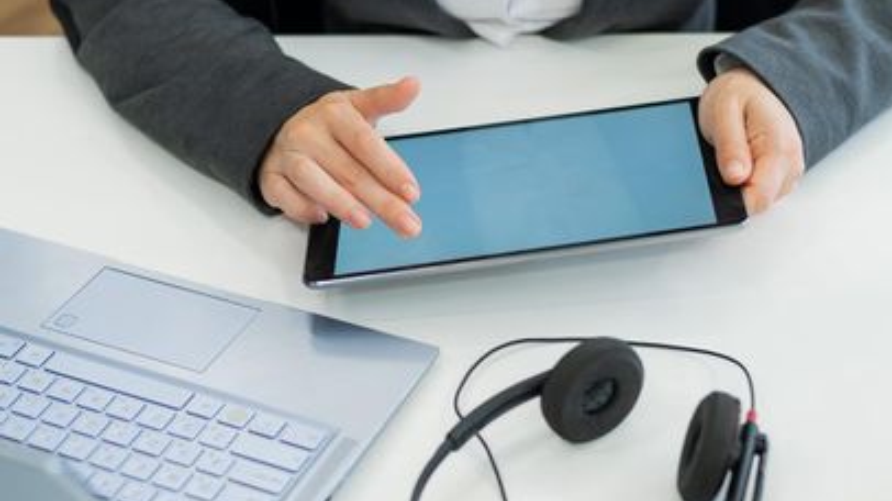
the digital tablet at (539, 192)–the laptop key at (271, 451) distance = 8.5 inches
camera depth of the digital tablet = 39.3 inches
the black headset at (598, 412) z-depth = 35.2 inches
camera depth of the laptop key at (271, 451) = 35.0 inches
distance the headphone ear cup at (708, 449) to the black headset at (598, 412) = 2.7 inches
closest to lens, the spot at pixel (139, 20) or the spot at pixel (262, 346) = the spot at pixel (262, 346)
